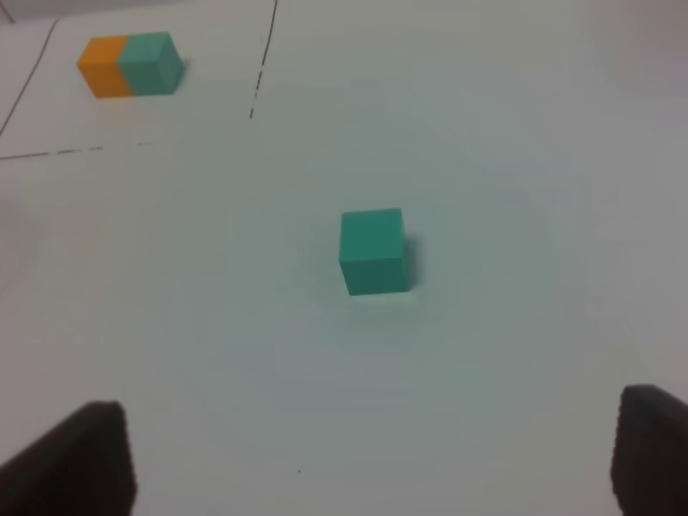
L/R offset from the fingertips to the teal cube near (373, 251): right: 0.016 meters
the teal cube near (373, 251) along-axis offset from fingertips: 0.276 meters
